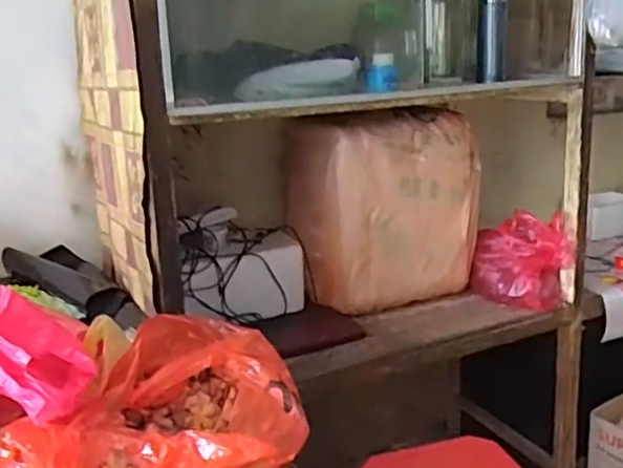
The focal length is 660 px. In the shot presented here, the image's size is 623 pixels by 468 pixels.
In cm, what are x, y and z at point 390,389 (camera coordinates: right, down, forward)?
(25.7, 50.5, 214.9)

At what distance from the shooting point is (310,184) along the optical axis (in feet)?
5.106

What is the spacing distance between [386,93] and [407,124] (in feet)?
0.836

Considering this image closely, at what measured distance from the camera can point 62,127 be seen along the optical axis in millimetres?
1563

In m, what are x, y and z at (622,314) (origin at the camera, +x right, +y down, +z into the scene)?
(0.816, 0.210, 1.739)

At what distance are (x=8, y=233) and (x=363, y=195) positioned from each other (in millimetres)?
818

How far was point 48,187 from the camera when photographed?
157.6cm

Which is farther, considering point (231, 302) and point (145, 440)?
point (231, 302)

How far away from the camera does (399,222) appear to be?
156.4cm

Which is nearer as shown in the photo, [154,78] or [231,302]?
[154,78]

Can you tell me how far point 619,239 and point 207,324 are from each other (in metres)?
1.726

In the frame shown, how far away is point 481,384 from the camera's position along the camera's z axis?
7.232 feet

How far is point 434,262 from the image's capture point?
1.627 m

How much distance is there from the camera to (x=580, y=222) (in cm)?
160.4

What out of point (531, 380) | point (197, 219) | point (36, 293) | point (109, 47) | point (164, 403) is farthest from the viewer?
point (531, 380)

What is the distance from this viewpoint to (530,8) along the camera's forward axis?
178.1cm

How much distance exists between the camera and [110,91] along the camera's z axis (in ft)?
3.977

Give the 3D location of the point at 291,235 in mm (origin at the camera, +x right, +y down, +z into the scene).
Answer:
(-49, 4, 1591)

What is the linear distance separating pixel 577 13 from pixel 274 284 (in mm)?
927

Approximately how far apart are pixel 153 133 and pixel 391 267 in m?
0.723

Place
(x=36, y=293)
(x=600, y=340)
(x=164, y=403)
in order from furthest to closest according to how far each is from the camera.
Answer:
1. (x=600, y=340)
2. (x=36, y=293)
3. (x=164, y=403)

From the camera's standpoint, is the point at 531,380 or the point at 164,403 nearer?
the point at 164,403

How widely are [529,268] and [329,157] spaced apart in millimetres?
562
